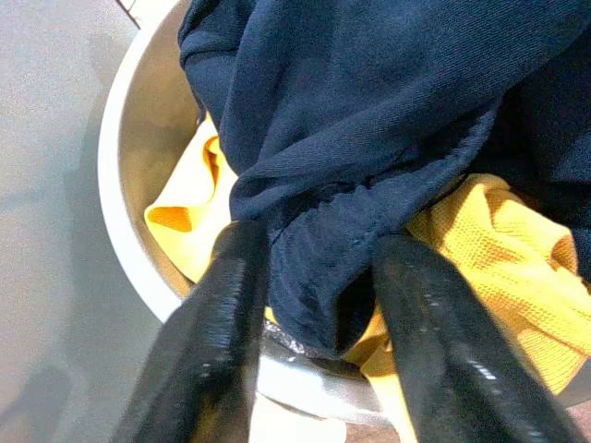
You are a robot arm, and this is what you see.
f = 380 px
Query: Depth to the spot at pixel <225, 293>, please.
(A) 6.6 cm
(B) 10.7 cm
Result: (A)
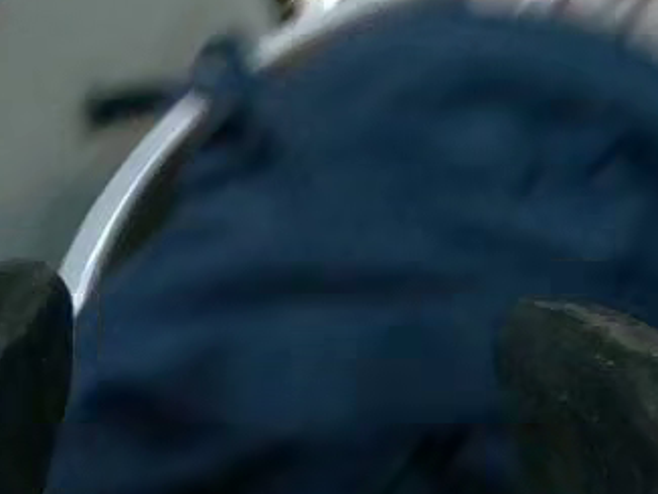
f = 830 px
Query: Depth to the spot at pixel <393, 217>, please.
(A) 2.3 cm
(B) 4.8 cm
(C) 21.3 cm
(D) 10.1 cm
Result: (C)
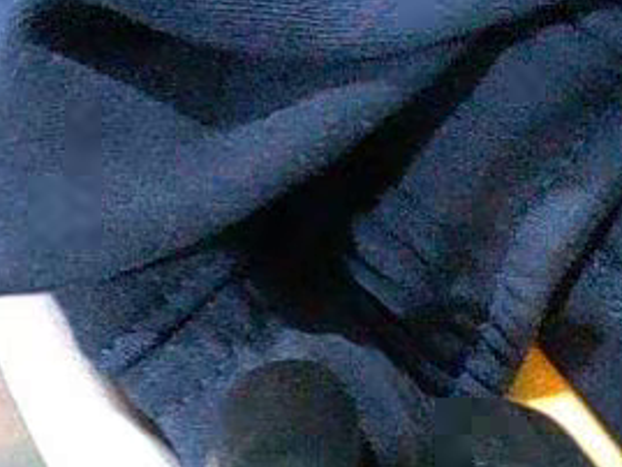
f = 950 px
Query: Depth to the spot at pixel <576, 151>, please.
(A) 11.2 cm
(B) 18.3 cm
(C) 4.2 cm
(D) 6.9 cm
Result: (A)
